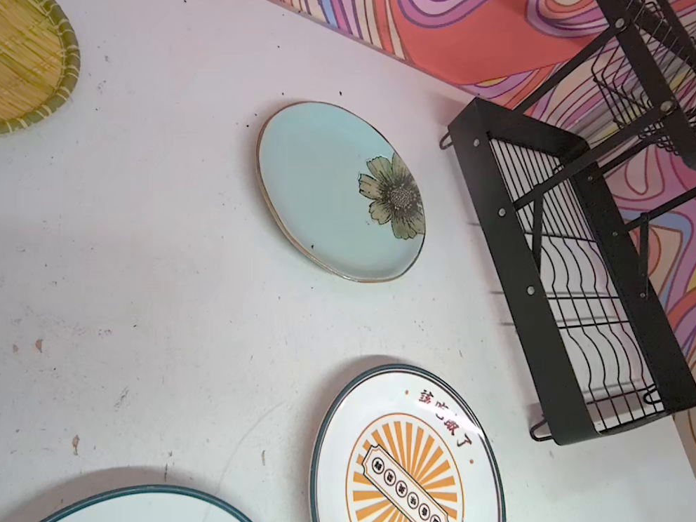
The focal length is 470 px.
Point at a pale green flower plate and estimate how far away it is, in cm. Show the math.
Position in the image: (338, 184)
Endpoints: (276, 113), (404, 272)
Apparent span = √((404 - 276)² + (272 - 113)²) = 204 px
Actual span ≈ 19.7 cm
Depth = focal length · actual span / apparent span = 470 · 19.7 / 204 = 45.4 cm
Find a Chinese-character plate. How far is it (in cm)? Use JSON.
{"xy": [408, 500], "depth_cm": 39.8}
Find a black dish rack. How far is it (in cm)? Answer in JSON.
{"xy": [610, 369], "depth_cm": 62.1}
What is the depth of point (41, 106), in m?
0.331
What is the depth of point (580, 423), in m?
0.464
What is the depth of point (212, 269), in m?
0.383
